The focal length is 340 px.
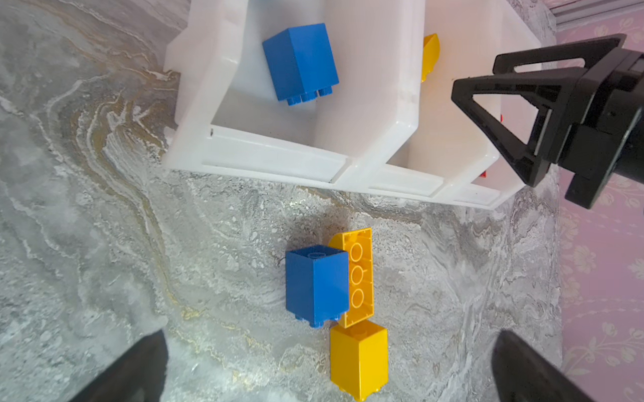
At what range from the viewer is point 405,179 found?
0.263 m

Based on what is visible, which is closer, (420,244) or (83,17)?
(83,17)

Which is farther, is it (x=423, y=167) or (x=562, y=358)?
(x=562, y=358)

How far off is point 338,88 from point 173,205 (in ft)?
0.423

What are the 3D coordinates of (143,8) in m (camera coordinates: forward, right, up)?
(0.174, -0.097, 0.098)

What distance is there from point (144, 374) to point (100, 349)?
11.0 centimetres

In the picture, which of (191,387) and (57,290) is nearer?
(57,290)

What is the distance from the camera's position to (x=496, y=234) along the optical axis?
0.476 meters

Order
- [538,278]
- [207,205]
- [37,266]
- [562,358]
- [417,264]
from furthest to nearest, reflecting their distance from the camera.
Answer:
[562,358] > [538,278] > [417,264] > [207,205] > [37,266]

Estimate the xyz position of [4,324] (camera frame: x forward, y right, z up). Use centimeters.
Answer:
(15.3, -13.4, -4.8)

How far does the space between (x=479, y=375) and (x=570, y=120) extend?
14.87 inches

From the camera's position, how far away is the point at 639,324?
646 millimetres

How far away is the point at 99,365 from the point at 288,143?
138 mm

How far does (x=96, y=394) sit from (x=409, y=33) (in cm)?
20.9

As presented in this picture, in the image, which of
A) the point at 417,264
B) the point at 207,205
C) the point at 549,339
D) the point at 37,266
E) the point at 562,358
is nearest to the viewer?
the point at 37,266

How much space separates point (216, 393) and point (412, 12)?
0.250 metres

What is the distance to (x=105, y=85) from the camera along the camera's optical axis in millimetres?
167

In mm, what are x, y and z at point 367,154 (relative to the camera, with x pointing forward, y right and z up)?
(212, 29, 28)

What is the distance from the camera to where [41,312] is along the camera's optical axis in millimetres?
161

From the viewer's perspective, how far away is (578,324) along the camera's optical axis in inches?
28.18

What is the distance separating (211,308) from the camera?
21.3 cm

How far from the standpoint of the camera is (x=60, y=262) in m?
0.163

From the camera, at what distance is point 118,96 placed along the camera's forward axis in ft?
0.561
